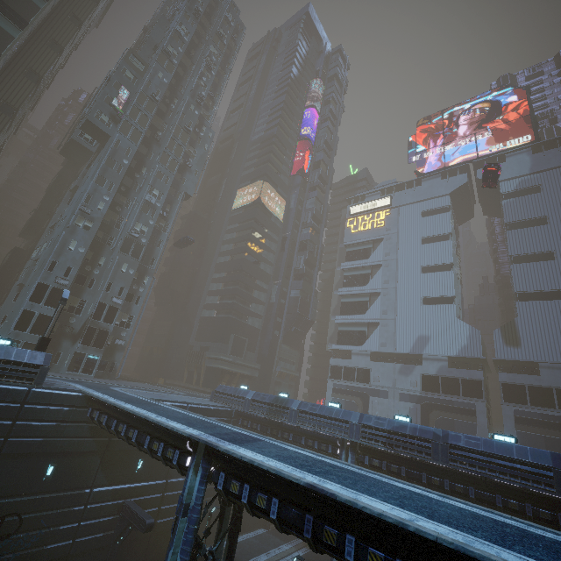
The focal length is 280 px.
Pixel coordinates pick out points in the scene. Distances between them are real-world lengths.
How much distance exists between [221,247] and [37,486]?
48.8m

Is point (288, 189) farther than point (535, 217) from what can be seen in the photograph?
Yes

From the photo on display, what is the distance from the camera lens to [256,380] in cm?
5278

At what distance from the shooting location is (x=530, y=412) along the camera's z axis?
115ft

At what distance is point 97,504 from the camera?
1984 centimetres

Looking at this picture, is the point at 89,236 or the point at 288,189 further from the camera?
the point at 288,189

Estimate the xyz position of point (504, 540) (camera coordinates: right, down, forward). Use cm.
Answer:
(550, 638, 689)

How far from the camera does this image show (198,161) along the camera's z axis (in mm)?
49094

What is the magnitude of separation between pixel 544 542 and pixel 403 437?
13.9 m

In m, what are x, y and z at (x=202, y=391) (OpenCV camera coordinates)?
(-12.88, 18.41, 46.56)

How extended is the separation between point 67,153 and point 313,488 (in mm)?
54393

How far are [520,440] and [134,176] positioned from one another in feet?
201

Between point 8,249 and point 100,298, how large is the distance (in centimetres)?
5063

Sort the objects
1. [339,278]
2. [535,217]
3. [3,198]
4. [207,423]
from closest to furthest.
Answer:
[207,423], [535,217], [339,278], [3,198]

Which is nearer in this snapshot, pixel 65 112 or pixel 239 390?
pixel 239 390

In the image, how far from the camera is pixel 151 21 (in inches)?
2410

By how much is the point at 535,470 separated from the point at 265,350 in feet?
138

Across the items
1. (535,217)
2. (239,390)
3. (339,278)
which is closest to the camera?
(239,390)

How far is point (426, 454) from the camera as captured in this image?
19219mm

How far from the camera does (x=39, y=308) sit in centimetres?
2919

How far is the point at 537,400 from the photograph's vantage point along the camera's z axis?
35312 mm

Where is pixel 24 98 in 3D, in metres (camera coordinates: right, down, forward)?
(-31.22, -22.15, 34.16)

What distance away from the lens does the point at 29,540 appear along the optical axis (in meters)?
16.9
